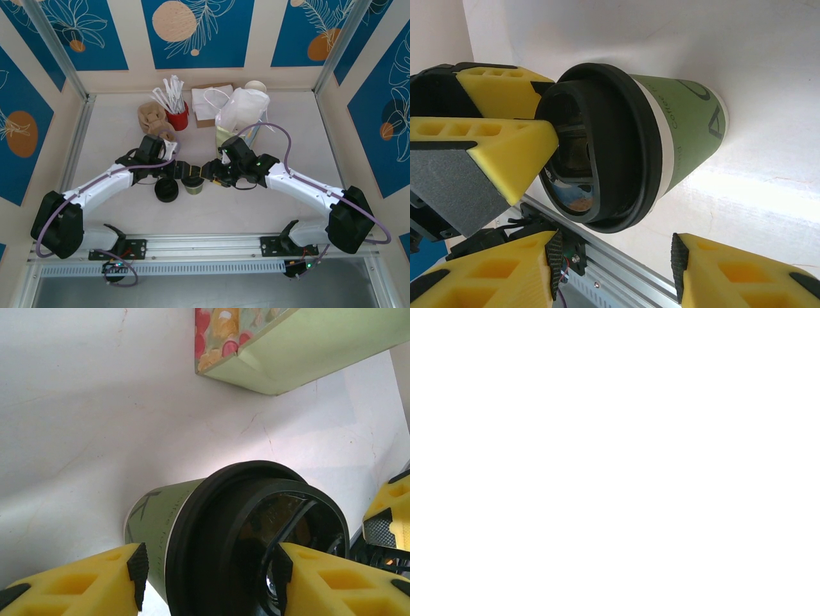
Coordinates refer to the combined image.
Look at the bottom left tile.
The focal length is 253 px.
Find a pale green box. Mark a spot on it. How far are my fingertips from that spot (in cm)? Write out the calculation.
Where the fingertips would meet: at (209, 555), depth: about 9.4 cm
Pale green box: at (301, 346), depth: about 18.2 cm
Ahead = object depth - fingertip depth = 18.2 - 9.4 = 8.8 cm
Right of the fingertips: about 6.8 cm
Down from the fingertips: about -11.8 cm
Total distance = sqrt(ahead^2 + right^2 + down^2) = sqrt(8.8^2 + 6.8^2 + (-11.8)^2) = 16.2 cm
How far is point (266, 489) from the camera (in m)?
0.096
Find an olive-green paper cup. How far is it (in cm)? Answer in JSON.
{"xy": [159, 512], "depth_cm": 12.8}
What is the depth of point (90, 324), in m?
0.185
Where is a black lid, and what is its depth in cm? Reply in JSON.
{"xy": [218, 545], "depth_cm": 8.6}
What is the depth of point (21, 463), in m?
0.155
